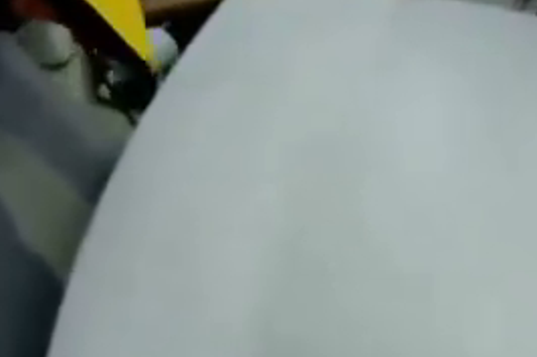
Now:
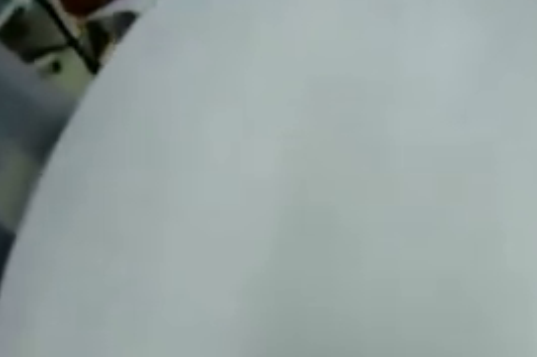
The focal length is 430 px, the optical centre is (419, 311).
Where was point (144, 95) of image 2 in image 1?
[187, 149]
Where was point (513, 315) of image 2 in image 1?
[491, 336]
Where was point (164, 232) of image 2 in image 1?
[224, 272]
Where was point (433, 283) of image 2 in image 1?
[434, 314]
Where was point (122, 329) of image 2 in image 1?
[193, 347]
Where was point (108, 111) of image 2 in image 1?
[153, 160]
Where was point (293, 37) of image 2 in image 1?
[315, 108]
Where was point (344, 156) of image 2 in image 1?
[365, 218]
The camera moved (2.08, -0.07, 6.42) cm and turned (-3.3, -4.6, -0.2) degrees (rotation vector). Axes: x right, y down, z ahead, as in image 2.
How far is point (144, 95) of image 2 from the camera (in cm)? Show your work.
Same point in image 1: (187, 149)
Lens distortion: too large to triangulate
Estimated depth ~ 18.3 cm
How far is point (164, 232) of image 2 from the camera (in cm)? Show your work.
Same point in image 1: (224, 272)
Lens distortion: too large to triangulate
Estimated depth ~ 15.8 cm
